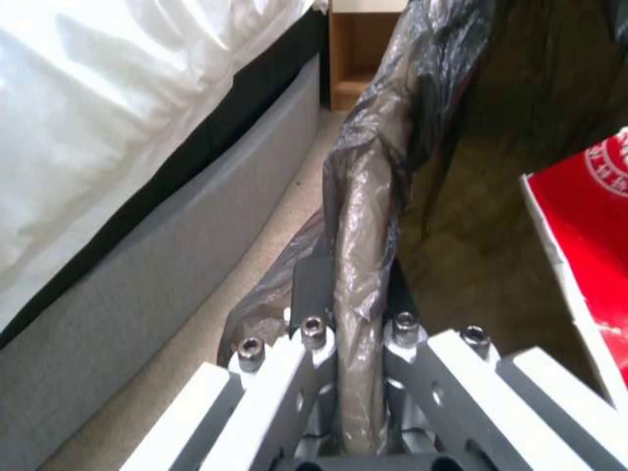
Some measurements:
Operator: Which one's further back, the spot at column 340, row 48 or the spot at column 218, row 74?
Robot: spot at column 340, row 48
Operator: What distance is the spot at column 155, row 25 from the camera at? Report lengths in m. Just the number.
Robot: 0.455
Operator: Judging from the image, how far is the spot at column 218, row 74 from the spot at column 335, row 95? Report lengths in m. Just the number.
Robot: 0.803
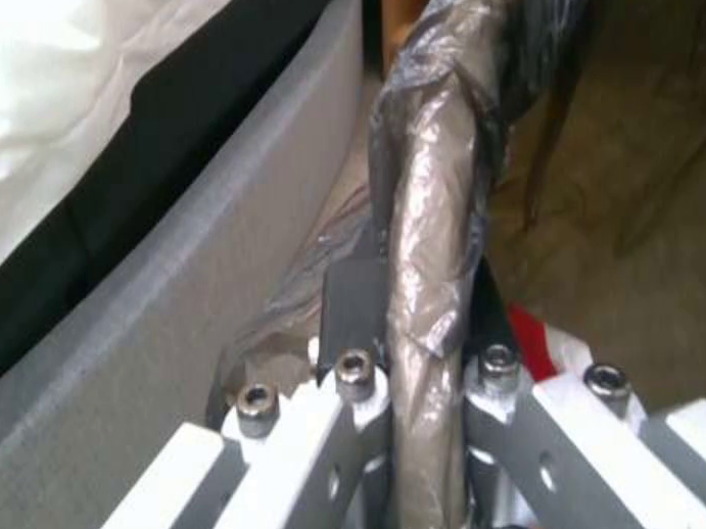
Operator: Which one's further back, the spot at column 95, row 99 or the spot at column 75, row 450?
Robot: spot at column 75, row 450
Operator: What distance is the spot at column 332, row 5 from the camera at? Report lengths in m. Just the number.
Robot: 0.831
Operator: Judging from the image, how far is the spot at column 5, row 283 from the spot at column 332, row 5? Report lengths in m. Just the number.
Robot: 0.607
